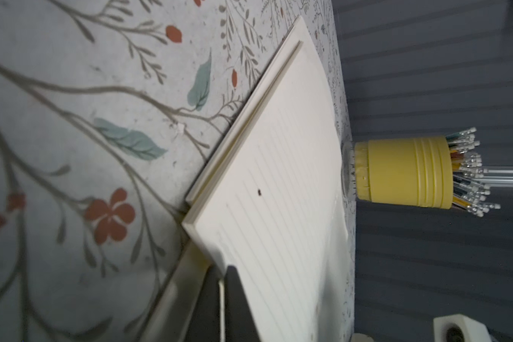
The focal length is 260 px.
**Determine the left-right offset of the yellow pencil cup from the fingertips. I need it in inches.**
11.7 in right

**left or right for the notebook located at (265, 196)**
right

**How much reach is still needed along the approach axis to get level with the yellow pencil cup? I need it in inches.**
11.4 in

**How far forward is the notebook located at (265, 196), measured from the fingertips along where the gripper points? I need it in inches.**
1.8 in

